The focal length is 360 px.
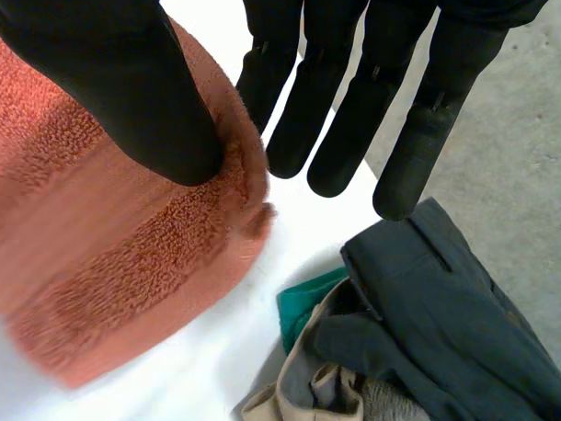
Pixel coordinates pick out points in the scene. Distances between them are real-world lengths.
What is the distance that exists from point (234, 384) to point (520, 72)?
530 mm

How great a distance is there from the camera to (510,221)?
22.22 inches

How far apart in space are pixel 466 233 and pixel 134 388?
1.822 ft

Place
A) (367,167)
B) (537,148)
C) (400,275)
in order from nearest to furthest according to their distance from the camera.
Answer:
(400,275), (537,148), (367,167)

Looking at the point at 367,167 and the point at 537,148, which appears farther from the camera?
the point at 367,167

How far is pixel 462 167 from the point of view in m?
0.571

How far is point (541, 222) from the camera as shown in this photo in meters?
0.544

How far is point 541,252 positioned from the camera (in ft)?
1.835

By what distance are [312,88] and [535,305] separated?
0.649 metres

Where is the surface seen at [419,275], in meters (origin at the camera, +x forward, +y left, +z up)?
(0.233, -0.090, -0.042)

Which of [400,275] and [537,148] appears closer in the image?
[400,275]

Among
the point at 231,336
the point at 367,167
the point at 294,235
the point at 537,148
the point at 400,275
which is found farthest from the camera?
the point at 367,167

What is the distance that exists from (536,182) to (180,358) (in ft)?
1.780

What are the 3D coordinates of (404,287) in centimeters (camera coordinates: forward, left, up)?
(22.9, -7.8, -4.9)

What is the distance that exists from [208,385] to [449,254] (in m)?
0.200

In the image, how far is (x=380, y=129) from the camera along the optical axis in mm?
612

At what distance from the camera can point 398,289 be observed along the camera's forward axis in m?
0.229

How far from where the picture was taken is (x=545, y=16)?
455 millimetres

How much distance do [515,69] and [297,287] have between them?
0.427 meters

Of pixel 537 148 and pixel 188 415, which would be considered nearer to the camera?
pixel 188 415

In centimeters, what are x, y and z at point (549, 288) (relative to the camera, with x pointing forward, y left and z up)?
(57.3, -43.0, -12.4)

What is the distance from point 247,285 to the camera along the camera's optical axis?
1.087ft

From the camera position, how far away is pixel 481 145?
546 millimetres
